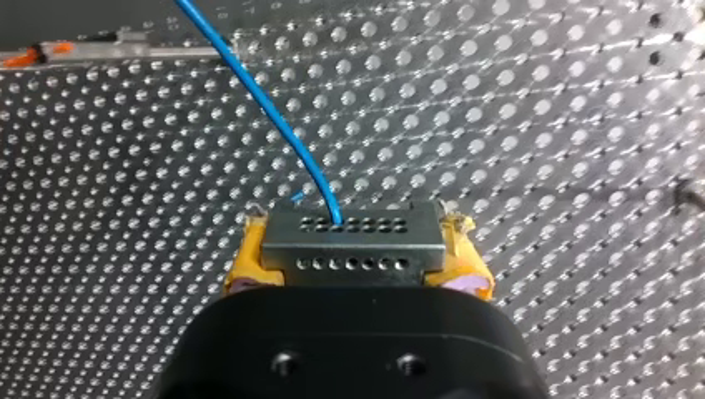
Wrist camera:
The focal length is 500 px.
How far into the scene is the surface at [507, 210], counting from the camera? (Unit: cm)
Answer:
Approximately 32.9cm
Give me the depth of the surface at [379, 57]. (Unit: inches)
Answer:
Approximately 12.6in
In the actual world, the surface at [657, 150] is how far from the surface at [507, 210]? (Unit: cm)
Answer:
Approximately 9.4cm
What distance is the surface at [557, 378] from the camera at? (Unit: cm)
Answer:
Approximately 37.6cm
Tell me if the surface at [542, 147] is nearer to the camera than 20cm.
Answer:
No
